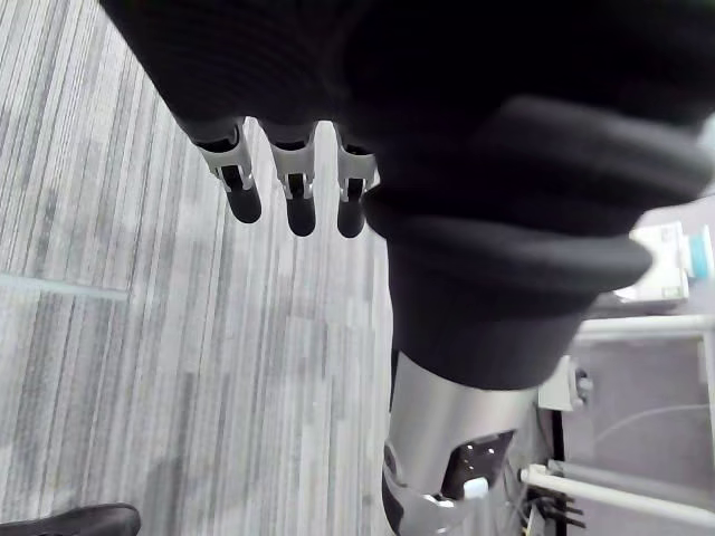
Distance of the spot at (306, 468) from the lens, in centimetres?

approximately 76.8 cm

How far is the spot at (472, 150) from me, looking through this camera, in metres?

approximately 0.079 m

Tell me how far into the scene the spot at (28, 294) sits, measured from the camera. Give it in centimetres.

approximately 48.1 cm

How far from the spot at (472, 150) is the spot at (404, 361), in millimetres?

approximately 76 mm

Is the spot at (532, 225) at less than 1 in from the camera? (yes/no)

no

